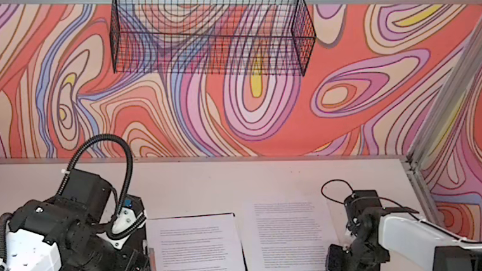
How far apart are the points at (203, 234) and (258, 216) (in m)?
0.14
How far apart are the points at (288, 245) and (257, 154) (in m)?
0.31
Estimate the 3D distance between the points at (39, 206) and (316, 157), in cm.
91.3
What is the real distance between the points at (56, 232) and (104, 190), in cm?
13.7
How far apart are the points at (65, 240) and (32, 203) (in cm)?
6.7
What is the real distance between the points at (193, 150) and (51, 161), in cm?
39.2
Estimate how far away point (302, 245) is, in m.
1.06
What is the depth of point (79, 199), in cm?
63.7
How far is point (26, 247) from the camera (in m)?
0.53
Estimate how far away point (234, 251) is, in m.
1.05
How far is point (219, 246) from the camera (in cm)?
106.4
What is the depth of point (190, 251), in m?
1.05
